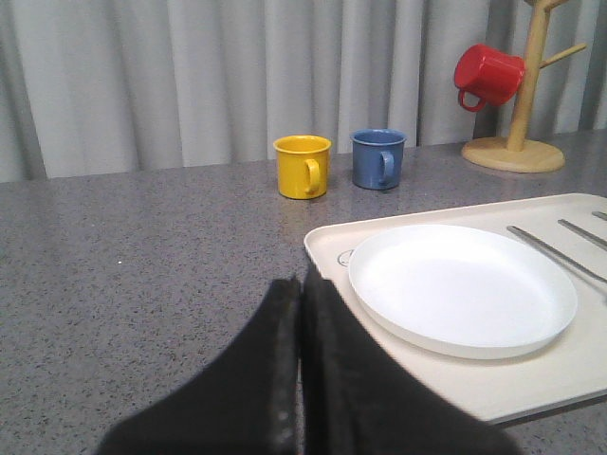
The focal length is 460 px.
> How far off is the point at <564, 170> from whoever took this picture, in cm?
The depth is 70.1 cm.
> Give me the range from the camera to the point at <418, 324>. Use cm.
Approximately 37.1 cm.
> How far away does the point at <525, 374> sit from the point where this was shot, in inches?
12.7 in, roughly.
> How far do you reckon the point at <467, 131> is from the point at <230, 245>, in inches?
About 21.2 in, straight-line.
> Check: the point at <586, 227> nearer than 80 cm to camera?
Yes
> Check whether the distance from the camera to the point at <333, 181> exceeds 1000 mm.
No
